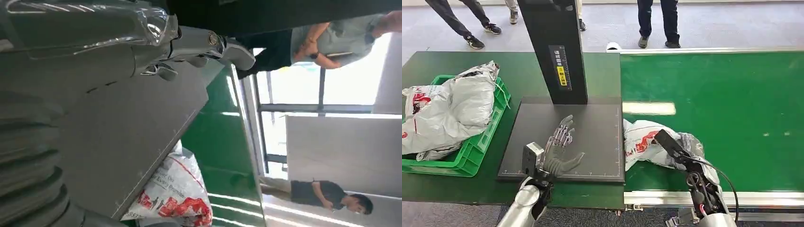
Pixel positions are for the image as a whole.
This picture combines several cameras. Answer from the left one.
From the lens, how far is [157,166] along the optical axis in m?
0.357

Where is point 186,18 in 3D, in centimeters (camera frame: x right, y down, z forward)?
(-2.2, -15.6, 33.2)

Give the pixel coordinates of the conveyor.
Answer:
(218,142)

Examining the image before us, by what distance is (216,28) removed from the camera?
320 millimetres

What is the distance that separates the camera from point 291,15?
0.899 feet

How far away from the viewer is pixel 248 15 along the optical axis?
0.293 meters

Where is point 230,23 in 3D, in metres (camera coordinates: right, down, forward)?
(0.045, -0.139, 0.308)

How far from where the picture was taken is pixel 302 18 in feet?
0.892

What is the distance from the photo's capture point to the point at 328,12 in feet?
0.847

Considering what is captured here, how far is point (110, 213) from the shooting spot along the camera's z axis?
0.272 meters

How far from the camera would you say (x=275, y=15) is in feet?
0.922
